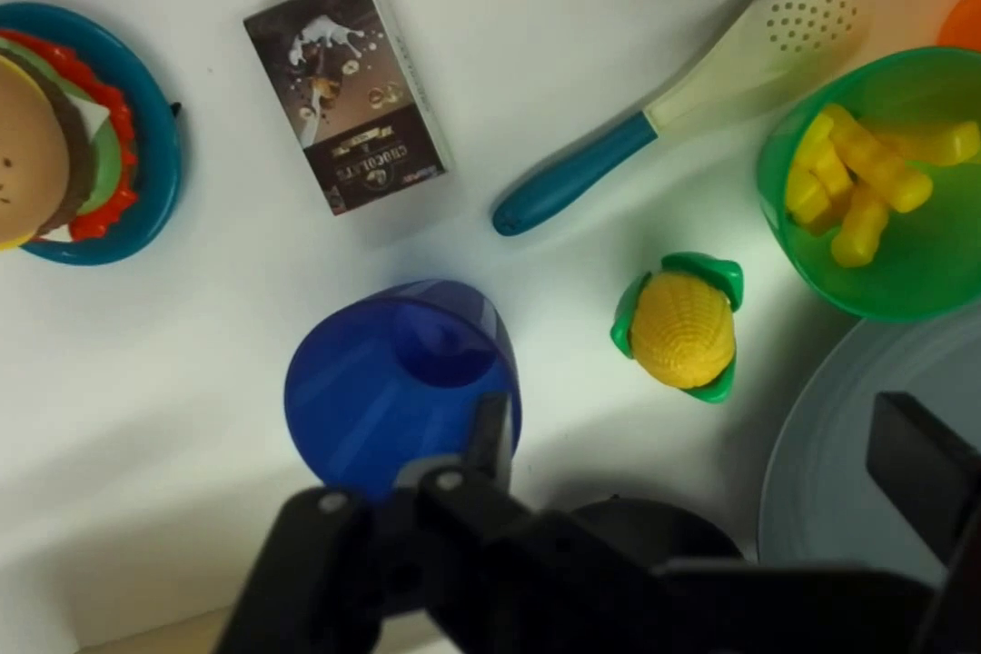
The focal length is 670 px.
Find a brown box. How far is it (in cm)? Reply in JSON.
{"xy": [348, 109], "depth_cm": 24.4}
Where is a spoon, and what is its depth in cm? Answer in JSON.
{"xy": [575, 173], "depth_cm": 25.8}
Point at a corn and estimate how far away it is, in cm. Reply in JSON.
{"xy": [683, 328], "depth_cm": 21.4}
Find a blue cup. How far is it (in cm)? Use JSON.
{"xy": [382, 390], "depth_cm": 27.6}
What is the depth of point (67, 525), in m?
0.325
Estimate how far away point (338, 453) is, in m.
0.233
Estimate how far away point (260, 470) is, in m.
0.314
